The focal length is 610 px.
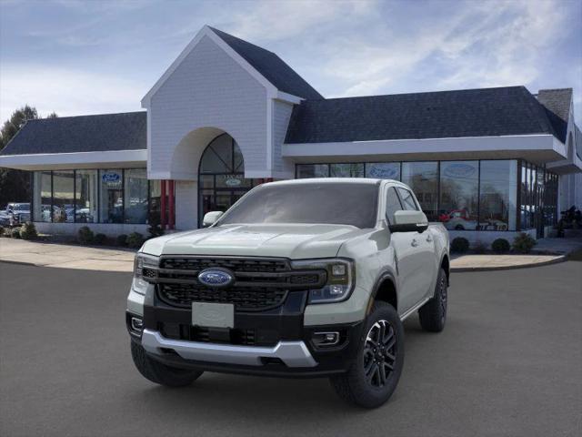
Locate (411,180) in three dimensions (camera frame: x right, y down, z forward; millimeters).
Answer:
(4798, -1503, 24266)

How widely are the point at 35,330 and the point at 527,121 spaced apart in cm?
1777

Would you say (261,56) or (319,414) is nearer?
(319,414)

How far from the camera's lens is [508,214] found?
2295 cm

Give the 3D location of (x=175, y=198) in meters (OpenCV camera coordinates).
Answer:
(-5.23, -0.88, 27.50)

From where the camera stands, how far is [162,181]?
2650cm

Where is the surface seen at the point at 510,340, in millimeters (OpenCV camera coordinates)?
(2707, 1497, 7512)

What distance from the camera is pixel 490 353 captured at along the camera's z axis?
679 centimetres

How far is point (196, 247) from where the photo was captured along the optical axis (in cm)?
469

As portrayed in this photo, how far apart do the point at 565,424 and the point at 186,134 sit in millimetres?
22144

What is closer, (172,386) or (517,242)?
(172,386)

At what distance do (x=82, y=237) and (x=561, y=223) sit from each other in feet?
76.5

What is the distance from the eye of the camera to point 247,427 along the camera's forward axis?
4535 millimetres

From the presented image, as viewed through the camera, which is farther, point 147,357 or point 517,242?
point 517,242

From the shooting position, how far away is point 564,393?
17.6 ft

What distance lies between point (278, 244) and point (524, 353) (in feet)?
12.2

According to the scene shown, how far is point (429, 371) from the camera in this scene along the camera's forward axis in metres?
6.03

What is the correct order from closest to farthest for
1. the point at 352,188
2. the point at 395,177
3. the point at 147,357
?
the point at 147,357 → the point at 352,188 → the point at 395,177

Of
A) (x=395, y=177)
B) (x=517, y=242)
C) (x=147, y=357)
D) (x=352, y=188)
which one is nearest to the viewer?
(x=147, y=357)

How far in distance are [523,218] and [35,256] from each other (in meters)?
18.1

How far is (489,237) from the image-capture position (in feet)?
74.4

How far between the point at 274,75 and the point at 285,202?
19883 millimetres

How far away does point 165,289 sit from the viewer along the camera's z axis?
15.8 ft
